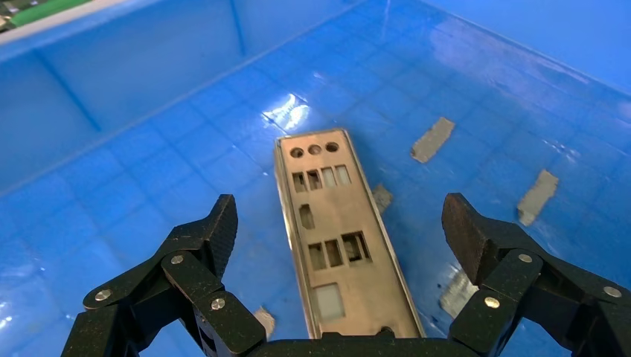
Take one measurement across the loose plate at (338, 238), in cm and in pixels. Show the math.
True size ≈ 4.7 cm
Edge pixels: (291, 250), (384, 230)
Apparent size = √((384 - 291)² + (250 - 230)²) = 95 px
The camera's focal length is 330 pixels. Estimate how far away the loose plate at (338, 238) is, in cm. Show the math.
Distance = focal length · true size / apparent size = 330 · 4.7 / 95 = 16.3 cm
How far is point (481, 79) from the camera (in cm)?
25.3
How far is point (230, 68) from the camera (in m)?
0.245
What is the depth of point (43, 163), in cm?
19.0
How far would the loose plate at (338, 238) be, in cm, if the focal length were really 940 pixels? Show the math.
Distance = focal length · true size / apparent size = 940 · 4.7 / 95 = 46.5 cm
